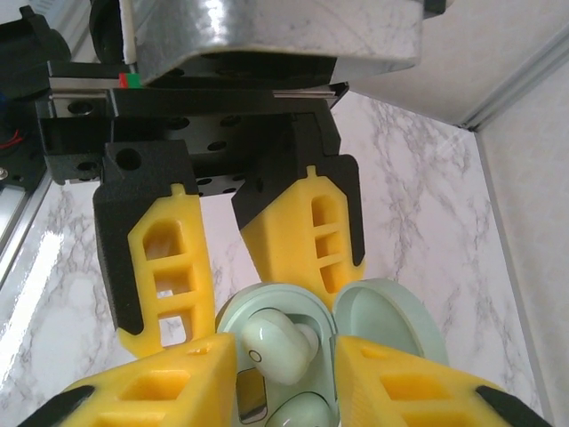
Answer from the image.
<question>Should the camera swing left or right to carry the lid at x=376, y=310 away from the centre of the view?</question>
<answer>Left.</answer>
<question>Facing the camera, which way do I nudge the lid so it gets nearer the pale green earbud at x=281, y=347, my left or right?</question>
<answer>Right.</answer>
